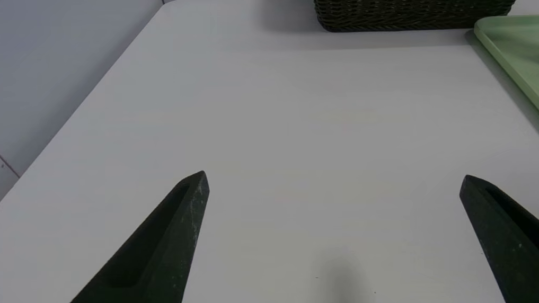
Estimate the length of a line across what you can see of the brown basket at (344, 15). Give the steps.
Actual size ~ 21.2 cm
Edge pixels: (317, 15), (489, 15)
Size in the image = 489 - 317 = 172 px
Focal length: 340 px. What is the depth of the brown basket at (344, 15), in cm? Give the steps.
Distance = focal length * actual size / size in the image = 340 * 21.2 / 172 = 41.9 cm
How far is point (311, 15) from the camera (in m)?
0.490
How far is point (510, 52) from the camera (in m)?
0.376
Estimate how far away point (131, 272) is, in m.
0.078
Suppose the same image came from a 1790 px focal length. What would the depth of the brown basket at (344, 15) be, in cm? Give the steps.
Distance = focal length * actual size / size in the image = 1790 * 21.2 / 172 = 220.6 cm
